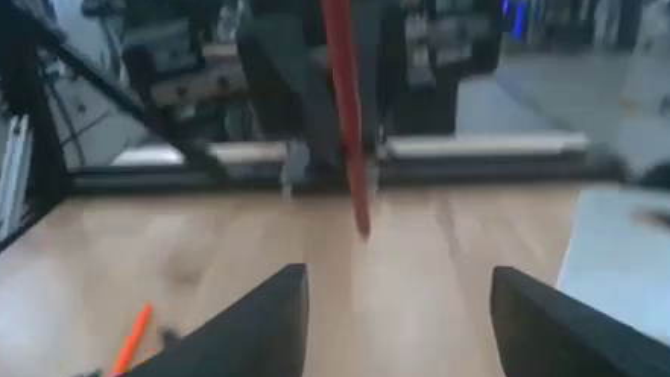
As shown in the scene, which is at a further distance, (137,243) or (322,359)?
(137,243)

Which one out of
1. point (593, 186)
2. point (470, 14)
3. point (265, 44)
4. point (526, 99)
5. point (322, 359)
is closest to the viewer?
point (265, 44)

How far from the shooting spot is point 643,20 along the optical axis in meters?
4.718

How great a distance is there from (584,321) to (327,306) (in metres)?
0.351

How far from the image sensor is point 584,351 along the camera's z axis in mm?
70

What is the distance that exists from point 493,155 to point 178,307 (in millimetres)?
464

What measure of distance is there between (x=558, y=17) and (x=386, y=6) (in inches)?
208.16

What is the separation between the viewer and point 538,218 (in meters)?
0.542

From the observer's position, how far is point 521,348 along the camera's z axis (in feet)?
0.292

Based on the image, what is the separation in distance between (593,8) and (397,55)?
5.377 meters

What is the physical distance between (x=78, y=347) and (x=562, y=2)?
5335 millimetres

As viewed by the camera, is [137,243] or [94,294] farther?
[137,243]

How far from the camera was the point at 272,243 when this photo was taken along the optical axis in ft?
1.717

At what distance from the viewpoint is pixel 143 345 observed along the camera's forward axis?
0.382m

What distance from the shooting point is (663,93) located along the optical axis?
424.7 centimetres

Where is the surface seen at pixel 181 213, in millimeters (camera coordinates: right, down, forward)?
(-185, 31, 606)

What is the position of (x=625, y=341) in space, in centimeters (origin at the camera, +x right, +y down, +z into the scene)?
(4.3, 2.3, 7.1)

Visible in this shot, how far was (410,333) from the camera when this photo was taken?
37.8 centimetres

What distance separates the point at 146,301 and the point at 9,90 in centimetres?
34.5

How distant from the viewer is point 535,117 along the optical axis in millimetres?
3764

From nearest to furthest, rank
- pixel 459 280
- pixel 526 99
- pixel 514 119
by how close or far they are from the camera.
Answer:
1. pixel 459 280
2. pixel 514 119
3. pixel 526 99

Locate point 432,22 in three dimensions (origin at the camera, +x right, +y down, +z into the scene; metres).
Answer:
(0.049, -0.084, 0.255)

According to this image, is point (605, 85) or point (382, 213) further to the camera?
point (605, 85)
